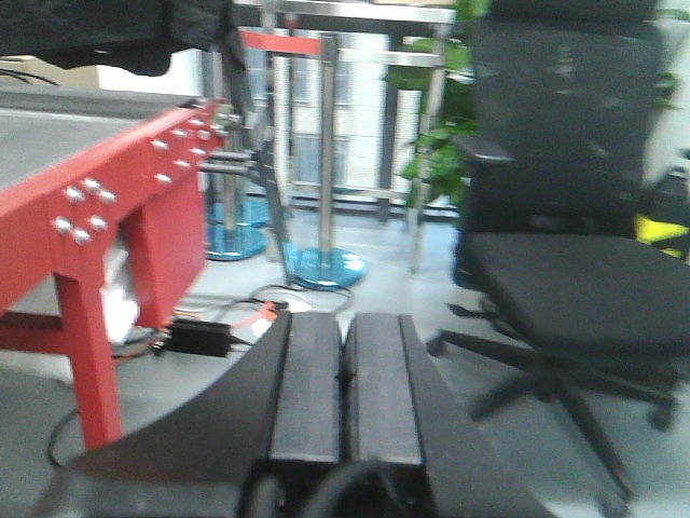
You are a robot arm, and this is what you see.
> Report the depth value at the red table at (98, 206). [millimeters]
666 mm
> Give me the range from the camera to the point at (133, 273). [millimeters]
893 mm
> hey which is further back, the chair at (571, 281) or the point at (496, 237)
the point at (496, 237)
